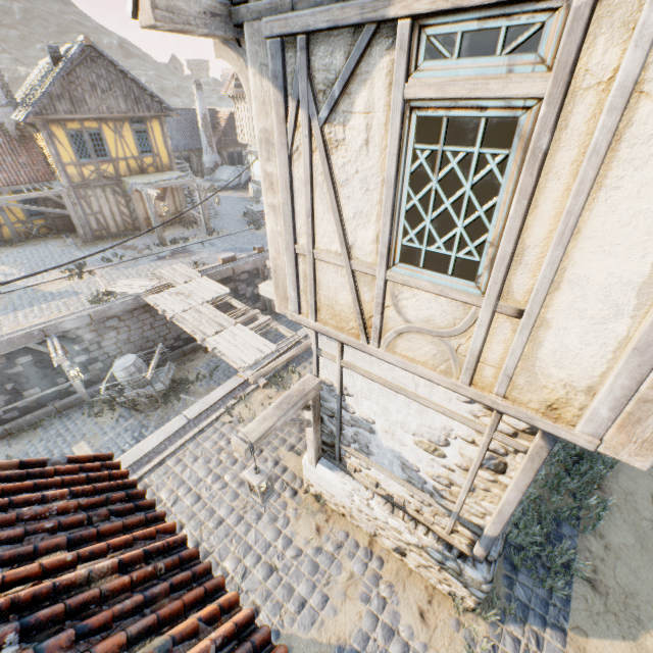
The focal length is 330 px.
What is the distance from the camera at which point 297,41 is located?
2.64 m

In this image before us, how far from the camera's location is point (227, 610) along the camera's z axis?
102 inches

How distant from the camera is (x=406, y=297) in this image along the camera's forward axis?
3174mm

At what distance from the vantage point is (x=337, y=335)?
3961 mm

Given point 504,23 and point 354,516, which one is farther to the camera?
point 354,516

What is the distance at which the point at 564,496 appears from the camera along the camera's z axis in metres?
6.41

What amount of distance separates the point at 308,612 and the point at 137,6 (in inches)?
291

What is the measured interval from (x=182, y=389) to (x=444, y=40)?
45.5 ft

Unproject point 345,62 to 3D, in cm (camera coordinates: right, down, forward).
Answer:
(15, -205, 253)

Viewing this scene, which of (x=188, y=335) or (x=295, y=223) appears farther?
(x=188, y=335)

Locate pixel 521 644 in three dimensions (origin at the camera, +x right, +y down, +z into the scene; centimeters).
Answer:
(280, 455, 467)

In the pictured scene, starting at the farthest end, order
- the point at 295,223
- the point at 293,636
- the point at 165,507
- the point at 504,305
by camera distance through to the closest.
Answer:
the point at 165,507
the point at 293,636
the point at 295,223
the point at 504,305

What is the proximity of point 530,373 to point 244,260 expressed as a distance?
1500 cm

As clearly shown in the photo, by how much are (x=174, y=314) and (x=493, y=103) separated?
1152 cm

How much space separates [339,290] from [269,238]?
3.64 ft

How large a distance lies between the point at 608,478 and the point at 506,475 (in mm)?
5040

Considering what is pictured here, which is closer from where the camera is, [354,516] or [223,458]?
[354,516]

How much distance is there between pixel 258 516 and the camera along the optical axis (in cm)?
614

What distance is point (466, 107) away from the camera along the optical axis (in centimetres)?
220

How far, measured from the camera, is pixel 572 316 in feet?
7.82

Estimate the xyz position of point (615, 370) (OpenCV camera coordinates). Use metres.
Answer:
(2.07, 0.32, 2.34)

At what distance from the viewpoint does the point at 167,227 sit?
2075 centimetres

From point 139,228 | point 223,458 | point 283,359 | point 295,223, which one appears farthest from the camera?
point 139,228
